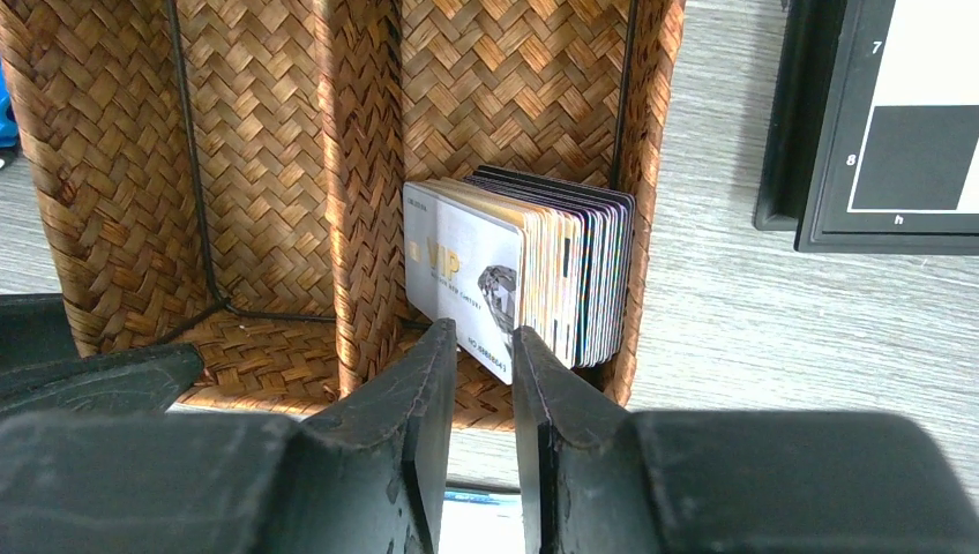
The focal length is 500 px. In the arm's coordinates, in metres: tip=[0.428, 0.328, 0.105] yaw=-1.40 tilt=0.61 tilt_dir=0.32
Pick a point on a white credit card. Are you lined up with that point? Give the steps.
White credit card: pixel (463, 247)
Where the gripper would land, going straight down: (489, 311)
Offset right in the image ≈ -0.011 m
Offset up in the image ≈ 0.019 m
Image right, in the arm's axes = (cos(yaw), sin(yaw)) = (cos(-1.40), sin(-1.40)) = (0.170, -0.985)
Image up, in the arm's axes = (-sin(yaw), cos(yaw)) = (0.985, 0.170)
Move = offset right × image right + offset up × image up = -0.011 × (0.170, -0.985) + 0.019 × (0.985, 0.170) = (0.017, 0.014) m
New position = tip + move = (0.428, 0.328) + (0.017, 0.014) = (0.445, 0.342) m
Distance to move = √(0.017² + 0.014²) = 0.022 m
Lined up (within 0.02 m)? 0.022 ≥ 0.02, so no
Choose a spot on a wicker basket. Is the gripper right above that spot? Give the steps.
Wicker basket: pixel (341, 97)
Where the gripper would land, going straight down: (489, 311)
Offset right in the image ≈ -0.043 m
Offset up in the image ≈ 0.068 m
Image right, in the arm's axes = (cos(yaw), sin(yaw)) = (cos(-1.40), sin(-1.40)) = (0.170, -0.985)
Image up, in the arm's axes = (-sin(yaw), cos(yaw)) = (0.985, 0.170)
Move = offset right × image right + offset up × image up = -0.043 × (0.170, -0.985) + 0.068 × (0.985, 0.170) = (0.060, 0.054) m
New position = tip + move = (0.428, 0.328) + (0.060, 0.054) = (0.488, 0.382) m
Distance to move = √(0.060² + 0.054²) = 0.081 m
Lined up (within 0.02 m)? 0.081 ≥ 0.02, so no
